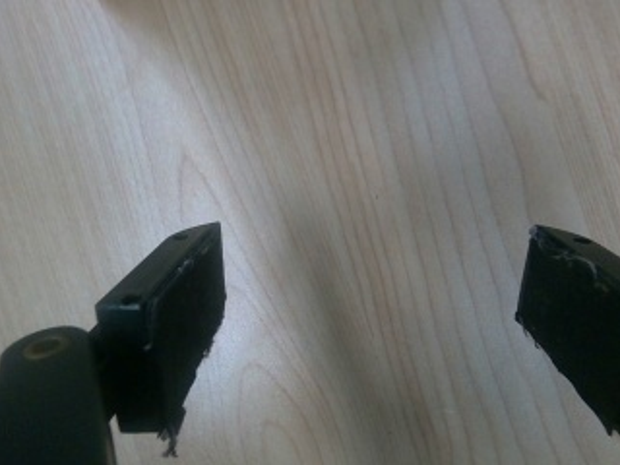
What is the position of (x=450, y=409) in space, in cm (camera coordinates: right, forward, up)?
(5.0, 14.8, -6.3)

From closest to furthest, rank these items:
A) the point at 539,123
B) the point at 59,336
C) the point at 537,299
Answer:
the point at 59,336 < the point at 537,299 < the point at 539,123

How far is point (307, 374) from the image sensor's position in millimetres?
149

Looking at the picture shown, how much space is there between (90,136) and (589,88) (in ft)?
0.591

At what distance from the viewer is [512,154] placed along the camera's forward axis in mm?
148

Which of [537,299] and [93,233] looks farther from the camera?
[93,233]

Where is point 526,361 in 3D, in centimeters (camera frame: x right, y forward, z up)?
(7.8, 14.7, -4.6)

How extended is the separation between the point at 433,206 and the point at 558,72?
2.64 inches

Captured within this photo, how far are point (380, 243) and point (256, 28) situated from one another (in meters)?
0.088

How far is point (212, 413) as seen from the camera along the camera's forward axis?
15.0cm

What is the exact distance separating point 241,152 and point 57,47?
75mm

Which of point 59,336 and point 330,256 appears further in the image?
point 330,256

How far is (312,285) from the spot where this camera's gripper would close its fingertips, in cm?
4.2

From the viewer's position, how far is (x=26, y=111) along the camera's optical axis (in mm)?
152

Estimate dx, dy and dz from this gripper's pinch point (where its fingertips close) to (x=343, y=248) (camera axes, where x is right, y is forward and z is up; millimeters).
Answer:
(-2, 37, 1)

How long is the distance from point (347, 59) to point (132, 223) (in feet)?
0.315

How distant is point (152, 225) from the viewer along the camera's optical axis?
151mm

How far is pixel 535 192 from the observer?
0.483ft

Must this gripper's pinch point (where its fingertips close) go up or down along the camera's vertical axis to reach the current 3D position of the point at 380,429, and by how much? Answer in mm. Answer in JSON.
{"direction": "down", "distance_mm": 64}

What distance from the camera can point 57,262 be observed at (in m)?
0.152

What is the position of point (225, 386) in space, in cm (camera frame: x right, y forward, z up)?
(-2.9, 15.0, -5.4)

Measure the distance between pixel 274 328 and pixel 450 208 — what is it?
0.076 meters

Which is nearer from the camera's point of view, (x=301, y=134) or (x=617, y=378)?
(x=617, y=378)

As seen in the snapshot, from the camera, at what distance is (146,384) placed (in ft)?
0.227

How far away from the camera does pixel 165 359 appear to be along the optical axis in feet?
0.233

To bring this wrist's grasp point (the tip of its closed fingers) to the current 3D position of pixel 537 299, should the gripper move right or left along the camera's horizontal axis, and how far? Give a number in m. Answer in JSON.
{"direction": "right", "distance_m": 0.036}

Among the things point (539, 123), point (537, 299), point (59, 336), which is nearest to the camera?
point (59, 336)
